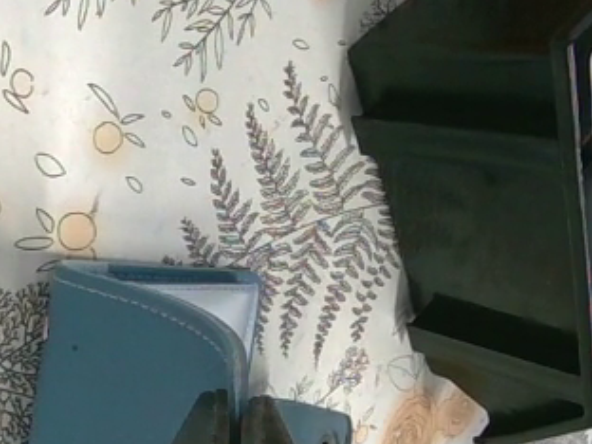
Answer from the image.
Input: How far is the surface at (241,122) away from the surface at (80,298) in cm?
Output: 7.8 cm.
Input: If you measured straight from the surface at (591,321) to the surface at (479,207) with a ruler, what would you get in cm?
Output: 4.8 cm.
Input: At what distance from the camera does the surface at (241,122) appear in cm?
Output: 23.5 cm.
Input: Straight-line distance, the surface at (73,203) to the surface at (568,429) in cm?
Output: 18.9 cm.
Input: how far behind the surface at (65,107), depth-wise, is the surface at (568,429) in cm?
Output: 9.3 cm.
